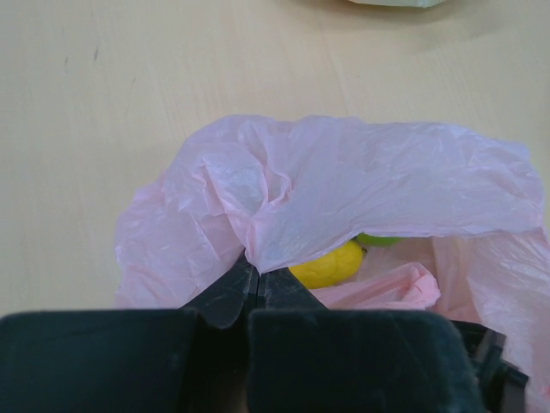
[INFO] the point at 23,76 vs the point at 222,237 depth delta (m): 0.195
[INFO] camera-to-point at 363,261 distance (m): 0.321
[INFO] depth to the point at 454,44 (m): 0.374
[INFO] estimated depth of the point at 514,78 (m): 0.369
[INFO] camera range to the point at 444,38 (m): 0.375
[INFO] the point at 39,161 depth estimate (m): 0.352
